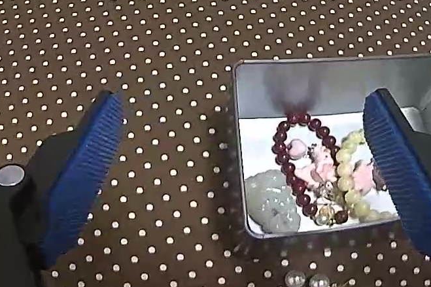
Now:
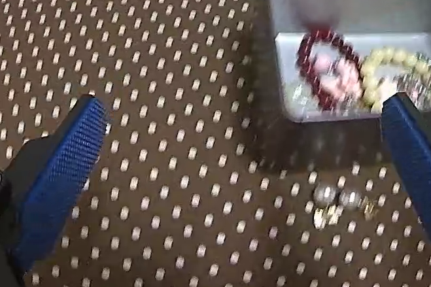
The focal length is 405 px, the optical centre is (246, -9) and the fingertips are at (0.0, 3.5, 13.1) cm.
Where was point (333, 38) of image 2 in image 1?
[311, 121]
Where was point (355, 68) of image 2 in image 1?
[331, 154]
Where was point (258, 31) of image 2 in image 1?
[230, 128]
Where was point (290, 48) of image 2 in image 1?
[265, 132]
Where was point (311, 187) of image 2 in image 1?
[283, 273]
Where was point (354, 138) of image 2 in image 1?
[325, 234]
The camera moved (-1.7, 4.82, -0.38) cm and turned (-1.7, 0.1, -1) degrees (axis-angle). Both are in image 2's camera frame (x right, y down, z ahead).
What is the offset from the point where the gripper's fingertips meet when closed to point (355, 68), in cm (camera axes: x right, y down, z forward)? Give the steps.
In image 1: (331, 154)
Lens distortion: too large to triangulate
Depth ≈ 24.5 cm
Right of the camera ≈ 6.8 cm
Down from the camera ≈ 4.9 cm
Offset = (right, down, depth) - fingertips = (6.8, 4.9, 24.5) - (0.0, 3.5, 13.1) = (6.8, 1.4, 11.4) cm
Would the fingertips close on that exact spot? no
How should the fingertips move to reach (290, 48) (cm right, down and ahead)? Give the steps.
In image 1: (265, 132)
Lens distortion: too large to triangulate
Depth ≈ 26.1 cm
Right of the camera = (x - centre x) · depth / focal length = (290 - 246) · 26.1 / 405 = 2.8 cm
Down from the camera = (y - centre y) · depth / focal length = (48 - (-9)) · 26.1 / 405 = 3.7 cm
Offset = (right, down, depth) - fingertips = (2.8, 3.7, 26.1) - (0.0, 3.5, 13.1) = (2.8, 0.2, 13.0) cm
Would the fingertips close on that exact spot? no
